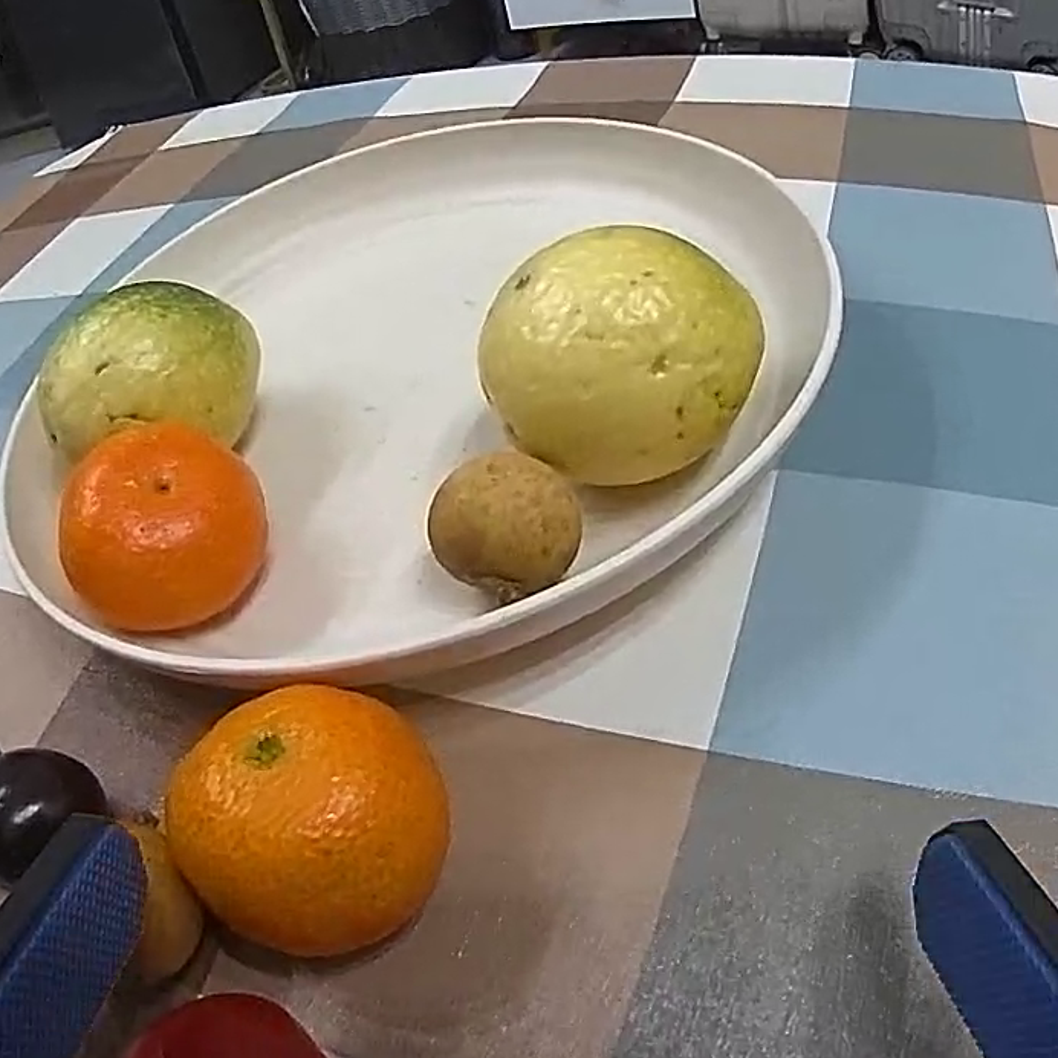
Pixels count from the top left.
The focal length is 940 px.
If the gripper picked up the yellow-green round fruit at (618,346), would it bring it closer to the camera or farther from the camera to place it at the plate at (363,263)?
farther

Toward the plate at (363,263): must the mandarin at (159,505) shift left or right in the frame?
right

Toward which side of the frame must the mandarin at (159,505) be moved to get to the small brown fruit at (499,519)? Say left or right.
right

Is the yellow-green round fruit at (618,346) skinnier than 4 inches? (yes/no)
yes

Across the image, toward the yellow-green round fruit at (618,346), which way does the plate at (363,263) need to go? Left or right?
right

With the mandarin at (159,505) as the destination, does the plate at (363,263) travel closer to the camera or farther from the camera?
closer

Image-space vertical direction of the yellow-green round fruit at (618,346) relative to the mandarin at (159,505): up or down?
up

